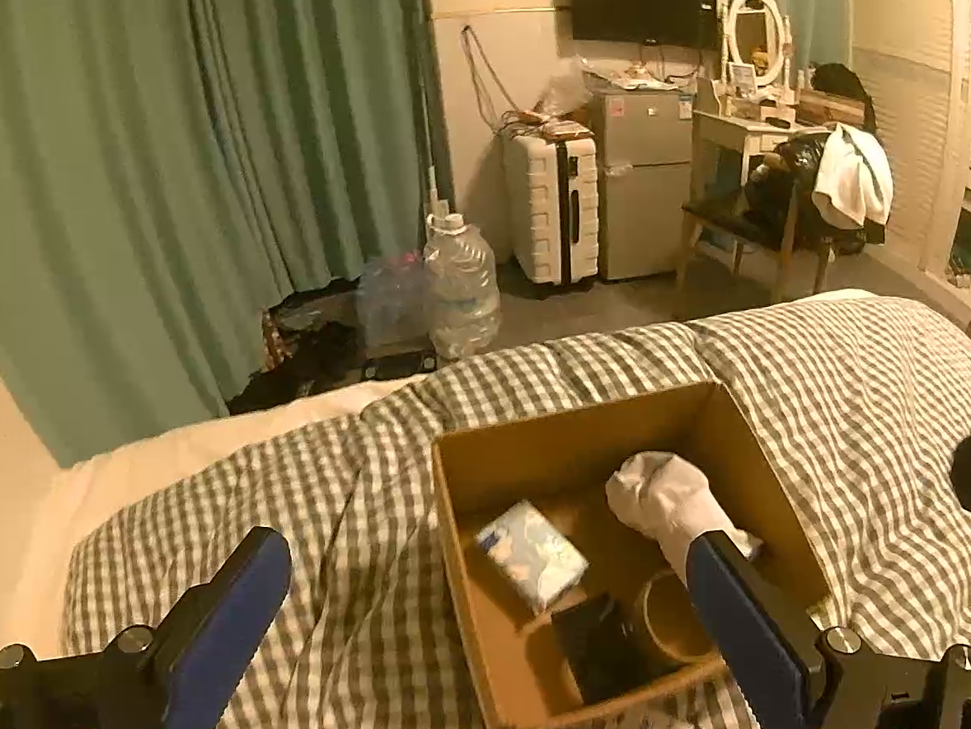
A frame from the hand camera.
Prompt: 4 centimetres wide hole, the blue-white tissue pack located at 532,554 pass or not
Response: nope

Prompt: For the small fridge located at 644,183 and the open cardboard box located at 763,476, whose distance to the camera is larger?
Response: the small fridge

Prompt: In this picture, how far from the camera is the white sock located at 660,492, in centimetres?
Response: about 34.1 centimetres

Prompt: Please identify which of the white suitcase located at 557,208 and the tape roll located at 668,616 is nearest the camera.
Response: the tape roll

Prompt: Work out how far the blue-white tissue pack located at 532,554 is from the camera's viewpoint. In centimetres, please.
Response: about 36.1 centimetres

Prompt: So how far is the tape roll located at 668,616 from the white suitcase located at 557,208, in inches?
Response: about 66.2 inches

